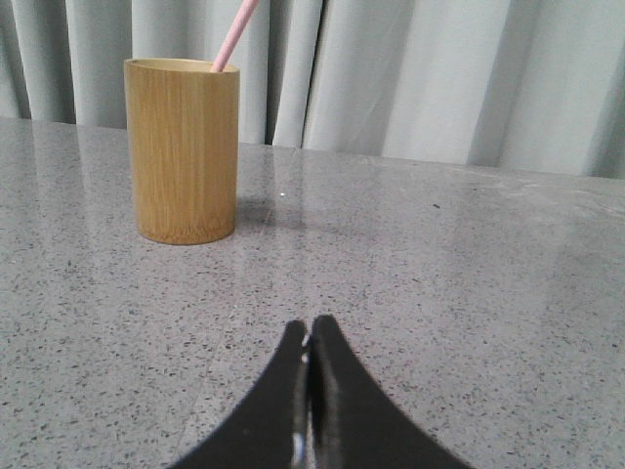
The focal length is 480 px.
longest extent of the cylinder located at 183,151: 5.8 inches.
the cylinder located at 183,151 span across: 3.0 inches.
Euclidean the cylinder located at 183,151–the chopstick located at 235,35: 3.3 inches.
